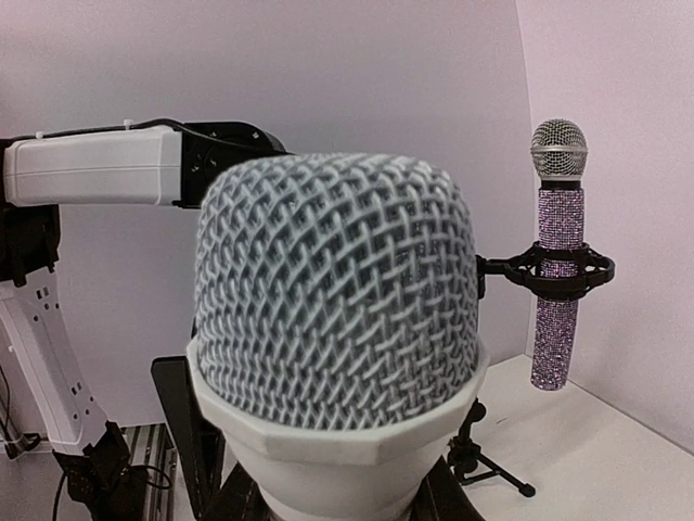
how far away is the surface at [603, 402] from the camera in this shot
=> 52.9cm
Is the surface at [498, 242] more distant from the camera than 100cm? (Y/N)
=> N
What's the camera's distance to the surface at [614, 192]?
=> 49.1cm
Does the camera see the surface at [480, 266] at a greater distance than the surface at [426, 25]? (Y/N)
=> N
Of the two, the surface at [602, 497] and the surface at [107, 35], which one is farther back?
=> The surface at [107, 35]
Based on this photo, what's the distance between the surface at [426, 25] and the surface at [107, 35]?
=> 50.8cm
